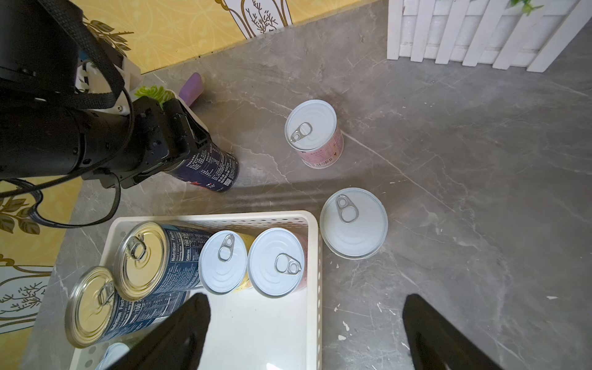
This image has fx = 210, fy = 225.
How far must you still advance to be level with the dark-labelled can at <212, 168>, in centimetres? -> 23 centimetres.
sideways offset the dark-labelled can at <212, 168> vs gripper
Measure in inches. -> 5 inches left.
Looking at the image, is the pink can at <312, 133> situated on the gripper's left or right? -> Right.
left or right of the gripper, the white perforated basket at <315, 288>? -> Right.
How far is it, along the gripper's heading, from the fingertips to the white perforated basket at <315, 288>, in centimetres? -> 8 centimetres.
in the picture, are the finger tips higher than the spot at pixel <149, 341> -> Yes.
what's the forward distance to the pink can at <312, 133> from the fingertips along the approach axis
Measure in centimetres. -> 23 centimetres.
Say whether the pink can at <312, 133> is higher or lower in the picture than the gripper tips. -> In the picture, the pink can at <312, 133> appears higher than the gripper tips.
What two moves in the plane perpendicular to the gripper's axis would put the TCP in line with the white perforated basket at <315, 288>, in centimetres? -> 1 centimetre right, then 9 centimetres down.
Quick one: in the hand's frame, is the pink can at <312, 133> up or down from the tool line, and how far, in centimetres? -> The gripper should go 2 centimetres up.
